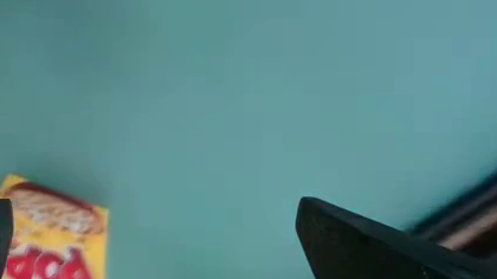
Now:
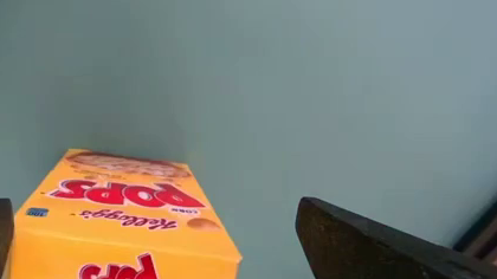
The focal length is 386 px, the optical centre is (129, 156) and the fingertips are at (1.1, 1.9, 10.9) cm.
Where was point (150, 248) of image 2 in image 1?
out of view
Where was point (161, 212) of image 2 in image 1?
out of view
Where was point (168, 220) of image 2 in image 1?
out of view
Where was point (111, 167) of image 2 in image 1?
[38, 214]
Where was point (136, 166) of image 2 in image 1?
[60, 212]
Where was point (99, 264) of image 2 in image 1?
out of view
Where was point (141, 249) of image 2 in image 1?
out of view
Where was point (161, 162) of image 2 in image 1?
[85, 205]
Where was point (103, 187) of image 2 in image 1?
[21, 253]
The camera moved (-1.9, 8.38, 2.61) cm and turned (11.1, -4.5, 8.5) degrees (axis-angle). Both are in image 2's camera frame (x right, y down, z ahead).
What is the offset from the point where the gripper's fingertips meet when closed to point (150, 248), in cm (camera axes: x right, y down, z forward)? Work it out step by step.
In image 1: out of view, so can't triangulate
Depth by eye ≈ 10.9 cm
Right of the camera = (x - centre x) * depth / focal length = (150 - 129) * 10.9 / 386 = 0.6 cm
Down from the camera = (y - centre y) * depth / focal length = (248 - 156) * 10.9 / 386 = 2.6 cm
Offset = (right, down, depth) - fingertips = (0.6, 2.6, 10.9) - (1.1, 1.9, 10.9) = (-0.5, 0.7, 0.0) cm
Would the fingertips close on that exact spot? yes
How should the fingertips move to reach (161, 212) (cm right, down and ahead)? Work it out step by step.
In image 1: out of view, so can't triangulate
Depth by eye ≈ 13.9 cm
Right of the camera = (x - centre x) * depth / focal length = (161 - 129) * 13.9 / 386 = 1.2 cm
Down from the camera = (y - centre y) * depth / focal length = (212 - 156) * 13.9 / 386 = 2.0 cm
Offset = (right, down, depth) - fingertips = (1.2, 2.0, 13.9) - (1.1, 1.9, 10.9) = (0.1, 0.1, 3.0) cm
Would the fingertips close on that exact spot? no
